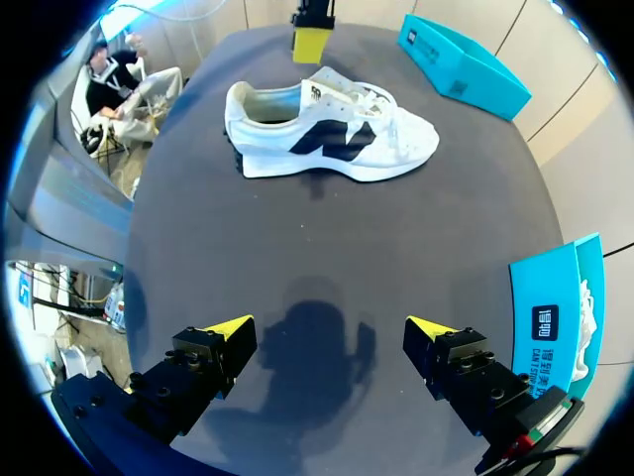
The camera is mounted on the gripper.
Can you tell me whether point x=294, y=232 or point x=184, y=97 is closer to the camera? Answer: Point x=294, y=232 is closest.
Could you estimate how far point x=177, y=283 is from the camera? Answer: It's roughly 0.219 metres from the lens.
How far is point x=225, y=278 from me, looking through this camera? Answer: Roughly 0.227 metres from the viewpoint.
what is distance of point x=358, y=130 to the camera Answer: 0.208 metres or so.
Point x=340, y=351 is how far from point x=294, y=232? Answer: I get 0.150 metres.
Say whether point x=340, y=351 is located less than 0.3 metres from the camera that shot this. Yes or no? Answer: Yes
